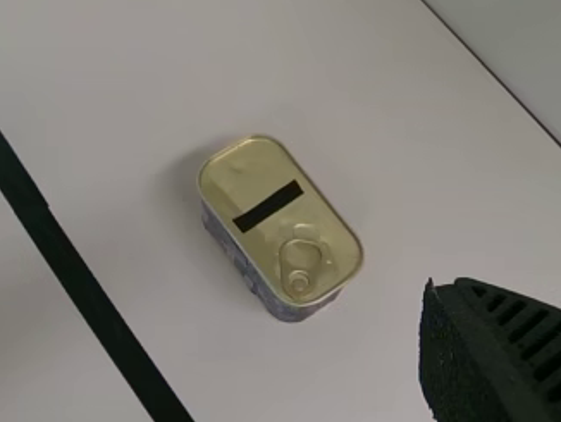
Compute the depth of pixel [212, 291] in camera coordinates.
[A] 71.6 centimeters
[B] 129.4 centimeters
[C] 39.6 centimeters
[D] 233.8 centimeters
[C] 39.6 centimeters
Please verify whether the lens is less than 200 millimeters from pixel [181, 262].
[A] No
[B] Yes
[A] No
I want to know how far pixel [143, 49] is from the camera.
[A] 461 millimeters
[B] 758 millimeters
[A] 461 millimeters
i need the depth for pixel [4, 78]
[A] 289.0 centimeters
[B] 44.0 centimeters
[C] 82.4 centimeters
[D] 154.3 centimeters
[B] 44.0 centimeters
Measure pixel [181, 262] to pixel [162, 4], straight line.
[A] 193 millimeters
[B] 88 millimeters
[A] 193 millimeters
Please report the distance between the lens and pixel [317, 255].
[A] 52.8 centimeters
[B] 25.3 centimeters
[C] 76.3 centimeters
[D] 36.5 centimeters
[D] 36.5 centimeters
